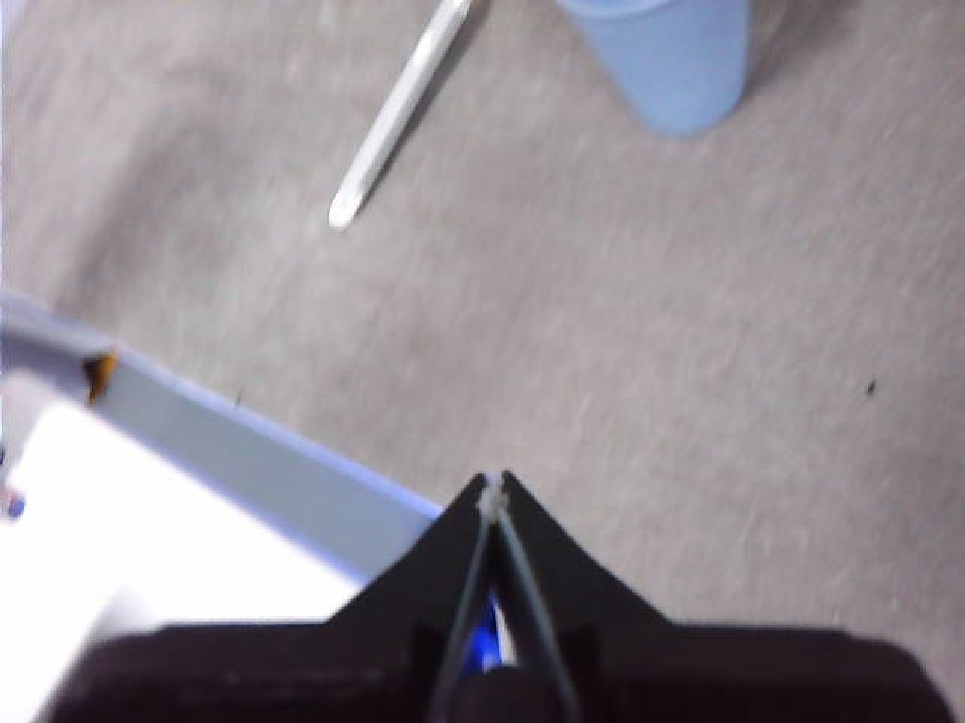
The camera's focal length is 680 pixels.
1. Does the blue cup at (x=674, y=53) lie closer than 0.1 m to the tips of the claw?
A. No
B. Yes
A. No
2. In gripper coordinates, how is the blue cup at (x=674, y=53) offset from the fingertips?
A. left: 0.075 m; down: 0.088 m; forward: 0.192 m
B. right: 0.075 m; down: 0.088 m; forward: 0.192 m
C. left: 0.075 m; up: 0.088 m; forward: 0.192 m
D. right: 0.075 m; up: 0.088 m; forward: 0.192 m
D. right: 0.075 m; up: 0.088 m; forward: 0.192 m
